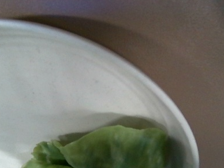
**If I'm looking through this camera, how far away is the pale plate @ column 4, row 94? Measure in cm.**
Around 13.5cm.

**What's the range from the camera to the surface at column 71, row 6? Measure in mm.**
The camera is 103mm from the surface at column 71, row 6.

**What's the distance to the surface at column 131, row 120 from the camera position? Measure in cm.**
Maybe 13.6cm.

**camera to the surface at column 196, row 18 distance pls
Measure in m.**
About 0.101m.

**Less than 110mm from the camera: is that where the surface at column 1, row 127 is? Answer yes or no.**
no

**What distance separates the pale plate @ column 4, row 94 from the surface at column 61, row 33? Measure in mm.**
The distance is about 72mm.

